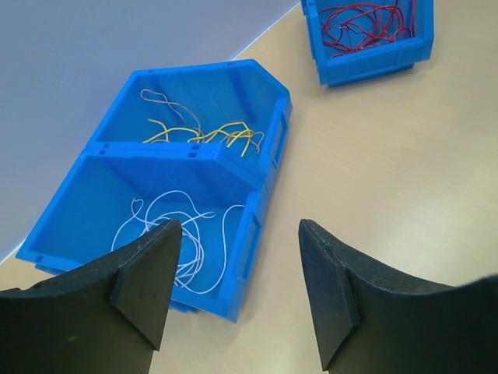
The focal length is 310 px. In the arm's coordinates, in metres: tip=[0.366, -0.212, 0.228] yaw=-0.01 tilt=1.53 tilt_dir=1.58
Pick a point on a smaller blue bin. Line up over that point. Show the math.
Smaller blue bin: pixel (234, 91)
Where the gripper would land: (308, 323)
Offset right in the image ≈ -0.059 m
Offset up in the image ≈ 0.295 m
Image right, in the arm's axes = (cos(yaw), sin(yaw)) = (cos(-0.01), sin(-0.01)) = (1.000, -0.010)
Image up, in the arm's axes = (-sin(yaw), cos(yaw)) = (0.010, 1.000)
Move = offset right × image right + offset up × image up = -0.059 × (1.000, -0.010) + 0.295 × (0.010, 1.000) = (-0.056, 0.296) m
Goal = tip + move = (0.366, -0.212) + (-0.056, 0.296) = (0.310, 0.084) m
Length of the move = √((-0.056)² + 0.296²) = 0.301 m
Already lined up (within 0.02 m)? 0.301 ≥ 0.02, so no
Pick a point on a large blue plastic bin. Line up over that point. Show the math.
Large blue plastic bin: pixel (397, 56)
Where the gripper would land: (308, 323)
Offset right in the image ≈ 0.167 m
Offset up in the image ≈ 0.320 m
Image right, in the arm's axes = (cos(yaw), sin(yaw)) = (cos(-0.01), sin(-0.01)) = (1.000, -0.010)
Image up, in the arm's axes = (-sin(yaw), cos(yaw)) = (0.010, 1.000)
Move = offset right × image right + offset up × image up = 0.167 × (1.000, -0.010) + 0.320 × (0.010, 1.000) = (0.170, 0.318) m
Goal = tip + move = (0.366, -0.212) + (0.170, 0.318) = (0.536, 0.106) m
Length of the move = √(0.170² + 0.318²) = 0.361 m
Already lined up (within 0.02 m)? 0.361 ≥ 0.02, so no
